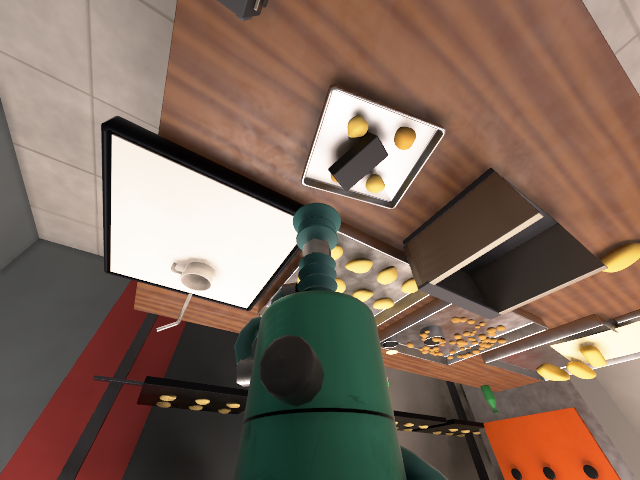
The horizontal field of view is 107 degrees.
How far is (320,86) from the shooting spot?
0.468 meters

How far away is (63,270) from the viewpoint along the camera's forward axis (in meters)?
1.789

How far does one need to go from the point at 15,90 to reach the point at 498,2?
194.5cm

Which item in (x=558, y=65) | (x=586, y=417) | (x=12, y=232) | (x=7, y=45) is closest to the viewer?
(x=558, y=65)

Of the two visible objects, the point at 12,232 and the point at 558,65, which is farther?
the point at 12,232

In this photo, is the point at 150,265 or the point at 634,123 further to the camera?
the point at 150,265

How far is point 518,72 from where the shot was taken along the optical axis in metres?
0.455

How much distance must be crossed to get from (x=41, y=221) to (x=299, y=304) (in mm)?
2595

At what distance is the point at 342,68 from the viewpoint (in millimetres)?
448

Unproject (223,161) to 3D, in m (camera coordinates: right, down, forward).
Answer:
(-0.231, -0.188, 0.574)

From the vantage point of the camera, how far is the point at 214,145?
0.547 m

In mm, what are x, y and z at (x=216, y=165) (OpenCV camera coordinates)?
(-244, -176, 566)

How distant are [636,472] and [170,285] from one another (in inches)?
117.53

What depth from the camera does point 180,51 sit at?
1.404 feet

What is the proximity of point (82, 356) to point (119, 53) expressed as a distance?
1.788 metres

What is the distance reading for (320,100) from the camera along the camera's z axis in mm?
485

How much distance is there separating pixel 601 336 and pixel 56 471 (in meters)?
2.837

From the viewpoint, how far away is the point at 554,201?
2.183 ft

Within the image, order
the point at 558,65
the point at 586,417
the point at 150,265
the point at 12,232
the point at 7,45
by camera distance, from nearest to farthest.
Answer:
the point at 558,65 < the point at 150,265 < the point at 7,45 < the point at 12,232 < the point at 586,417

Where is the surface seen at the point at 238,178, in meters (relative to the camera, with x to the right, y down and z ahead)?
(-0.197, -0.149, 0.579)

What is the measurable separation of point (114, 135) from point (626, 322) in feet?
6.939

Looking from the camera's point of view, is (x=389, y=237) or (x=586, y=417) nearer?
(x=389, y=237)

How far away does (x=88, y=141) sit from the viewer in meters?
1.328
